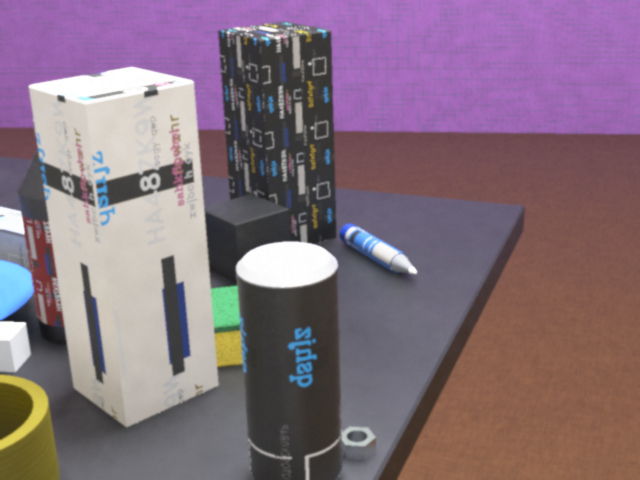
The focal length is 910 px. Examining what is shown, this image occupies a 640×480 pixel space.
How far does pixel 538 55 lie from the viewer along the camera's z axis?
12.224ft

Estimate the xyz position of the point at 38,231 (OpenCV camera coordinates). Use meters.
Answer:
(-0.201, -0.006, 0.651)

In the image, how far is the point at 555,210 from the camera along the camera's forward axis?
295.4 centimetres

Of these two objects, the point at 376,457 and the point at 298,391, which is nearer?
the point at 298,391

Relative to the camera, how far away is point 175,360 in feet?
1.93

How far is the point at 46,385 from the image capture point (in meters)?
0.63

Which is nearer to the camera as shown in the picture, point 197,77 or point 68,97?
point 68,97

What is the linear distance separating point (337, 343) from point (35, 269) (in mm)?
286

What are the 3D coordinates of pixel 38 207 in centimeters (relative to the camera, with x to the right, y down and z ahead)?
(-19.9, -2.3, 64.3)

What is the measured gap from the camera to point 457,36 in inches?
147.59

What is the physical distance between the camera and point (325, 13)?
379.9 centimetres

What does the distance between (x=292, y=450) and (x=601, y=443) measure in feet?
4.59

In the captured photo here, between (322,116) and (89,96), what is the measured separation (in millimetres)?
336

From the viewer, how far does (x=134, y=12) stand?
12.878 feet

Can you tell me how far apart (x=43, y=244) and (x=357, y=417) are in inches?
10.19

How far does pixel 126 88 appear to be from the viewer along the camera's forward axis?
0.53 metres

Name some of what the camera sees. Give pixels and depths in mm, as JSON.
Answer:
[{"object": "nut", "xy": [358, 443], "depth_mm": 533}, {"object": "box", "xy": [128, 237], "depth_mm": 539}]

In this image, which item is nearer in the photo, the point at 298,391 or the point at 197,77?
the point at 298,391
